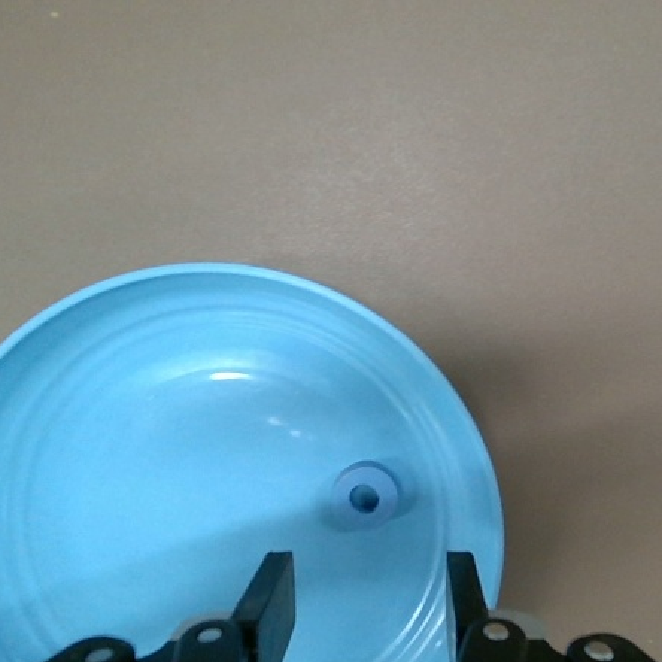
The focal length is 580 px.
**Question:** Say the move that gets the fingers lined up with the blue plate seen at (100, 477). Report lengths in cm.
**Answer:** left: 10.2 and up: 1.6

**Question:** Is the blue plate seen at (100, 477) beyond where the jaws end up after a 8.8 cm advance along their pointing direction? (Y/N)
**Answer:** N

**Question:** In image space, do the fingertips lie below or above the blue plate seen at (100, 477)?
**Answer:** below

